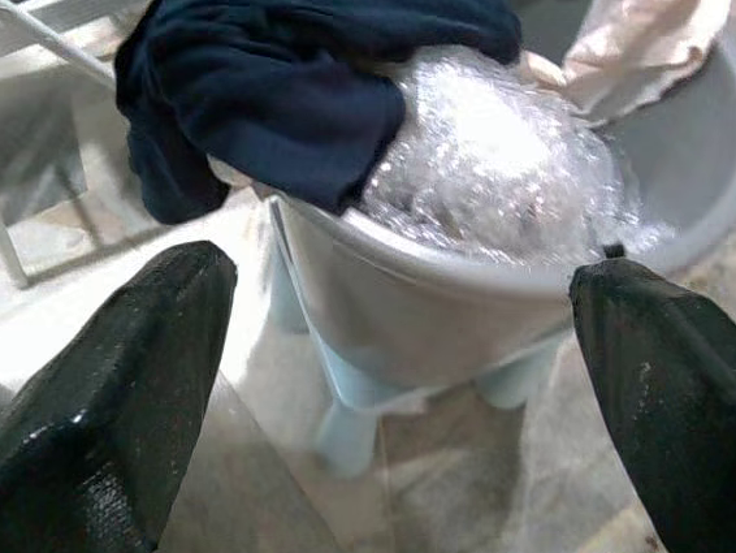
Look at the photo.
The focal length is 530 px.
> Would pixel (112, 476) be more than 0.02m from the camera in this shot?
Yes
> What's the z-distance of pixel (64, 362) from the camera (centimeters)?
About 6.4cm
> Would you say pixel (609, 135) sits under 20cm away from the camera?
No
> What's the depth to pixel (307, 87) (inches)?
About 9.4in
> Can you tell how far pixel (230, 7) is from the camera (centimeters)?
About 25.9cm
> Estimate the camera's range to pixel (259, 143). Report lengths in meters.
About 0.234m
